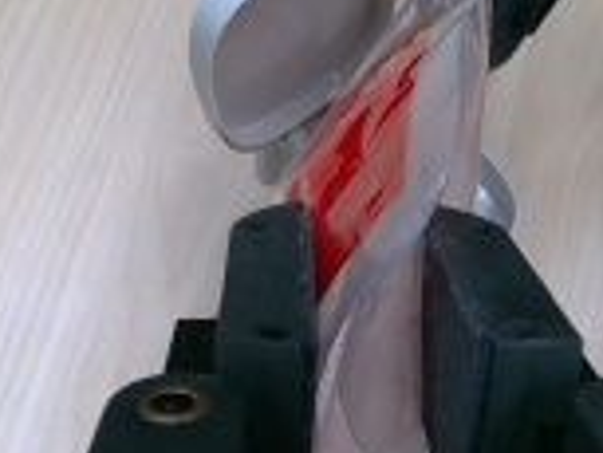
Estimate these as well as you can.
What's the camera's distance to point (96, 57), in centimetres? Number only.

44.6

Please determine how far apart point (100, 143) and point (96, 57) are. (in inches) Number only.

2.0

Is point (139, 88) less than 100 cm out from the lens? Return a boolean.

True

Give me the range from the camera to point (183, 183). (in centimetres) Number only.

41.4

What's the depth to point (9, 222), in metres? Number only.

0.408

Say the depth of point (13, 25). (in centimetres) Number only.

45.6

